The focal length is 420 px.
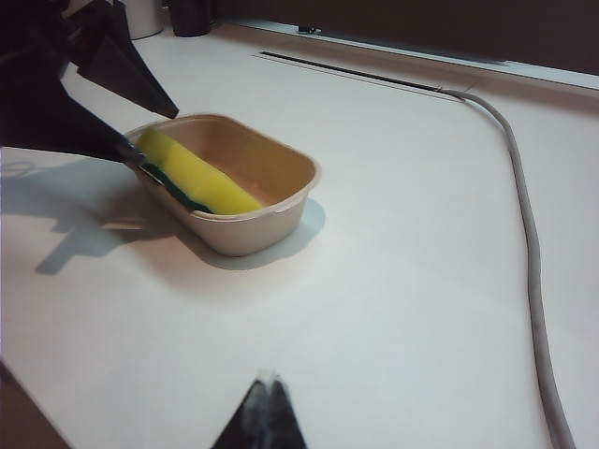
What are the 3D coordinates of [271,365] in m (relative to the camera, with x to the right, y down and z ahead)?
(-0.019, 0.081, 0.244)

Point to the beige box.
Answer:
[281,200]

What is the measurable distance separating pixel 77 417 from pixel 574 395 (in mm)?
260

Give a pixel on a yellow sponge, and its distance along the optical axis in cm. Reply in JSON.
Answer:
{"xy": [193, 177], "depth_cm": 32.9}

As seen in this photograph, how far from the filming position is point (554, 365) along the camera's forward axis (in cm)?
24.1

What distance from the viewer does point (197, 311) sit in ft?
0.911

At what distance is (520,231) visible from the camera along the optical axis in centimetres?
34.0

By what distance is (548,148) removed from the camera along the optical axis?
452 millimetres

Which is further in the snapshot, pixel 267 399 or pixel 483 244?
pixel 483 244

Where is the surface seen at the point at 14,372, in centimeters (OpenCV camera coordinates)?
(-16.5, 8.5, 24.2)

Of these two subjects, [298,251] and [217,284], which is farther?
[298,251]

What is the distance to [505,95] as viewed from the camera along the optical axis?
0.575 metres

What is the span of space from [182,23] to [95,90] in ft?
1.044

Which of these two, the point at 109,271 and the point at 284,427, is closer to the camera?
the point at 284,427

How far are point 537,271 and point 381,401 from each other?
0.515ft

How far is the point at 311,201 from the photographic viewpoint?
378 millimetres

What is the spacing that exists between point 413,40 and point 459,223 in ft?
1.534

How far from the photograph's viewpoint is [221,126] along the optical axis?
398 mm

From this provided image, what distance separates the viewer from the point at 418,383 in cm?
23.3
